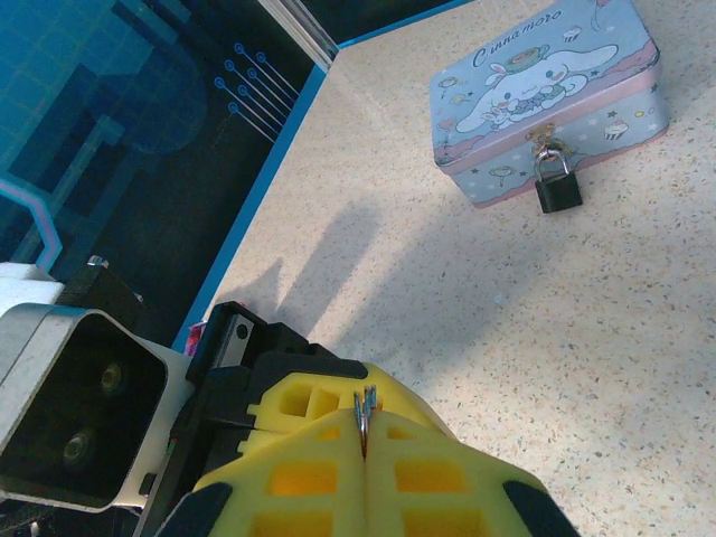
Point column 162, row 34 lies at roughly 662 millimeters from the camera.
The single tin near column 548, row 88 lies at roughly 347 millimeters from the camera.
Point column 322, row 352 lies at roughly 204 millimeters from the camera.
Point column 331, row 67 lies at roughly 799 millimeters from the camera.
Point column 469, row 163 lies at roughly 379 millimeters from the camera.
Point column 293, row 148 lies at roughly 744 millimeters from the camera.
